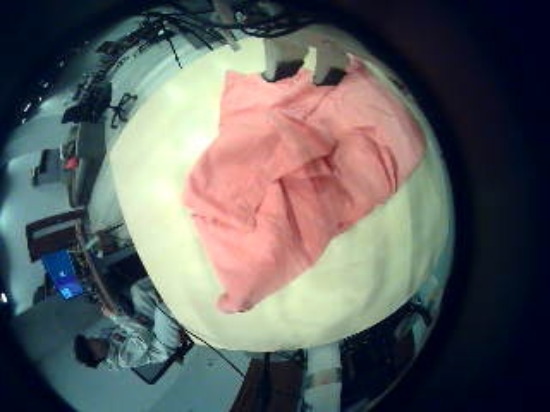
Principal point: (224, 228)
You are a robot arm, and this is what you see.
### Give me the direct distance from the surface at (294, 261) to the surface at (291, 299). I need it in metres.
0.128 m

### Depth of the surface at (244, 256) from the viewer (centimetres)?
12.1 cm

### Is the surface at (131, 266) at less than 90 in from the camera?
yes

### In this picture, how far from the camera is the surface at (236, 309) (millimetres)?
109 mm

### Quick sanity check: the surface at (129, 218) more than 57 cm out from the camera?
no

